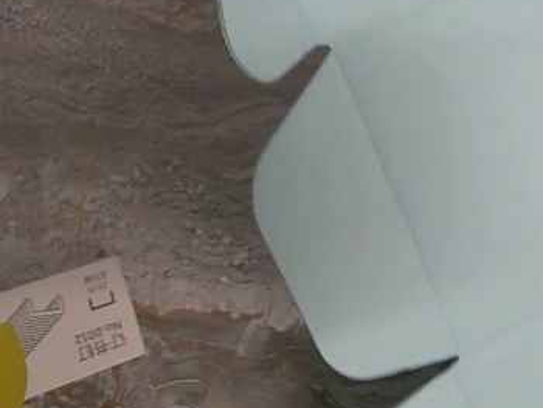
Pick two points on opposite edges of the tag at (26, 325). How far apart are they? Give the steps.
Actual span ~ 3.0 cm
Edges: (14, 287), (47, 390)
Span in pixels = sqrt((47 - 14)**2 + (390 - 287)**2) = 108 px
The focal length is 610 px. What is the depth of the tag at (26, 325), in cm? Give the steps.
Depth = focal length * actual span / span in pixels = 610 * 3.0 / 108 = 16.9 cm
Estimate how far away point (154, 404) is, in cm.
18.8
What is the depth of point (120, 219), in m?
0.201
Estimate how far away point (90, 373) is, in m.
0.171
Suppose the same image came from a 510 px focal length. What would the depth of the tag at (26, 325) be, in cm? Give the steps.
Depth = focal length * actual span / span in pixels = 510 * 3.0 / 108 = 14.2 cm
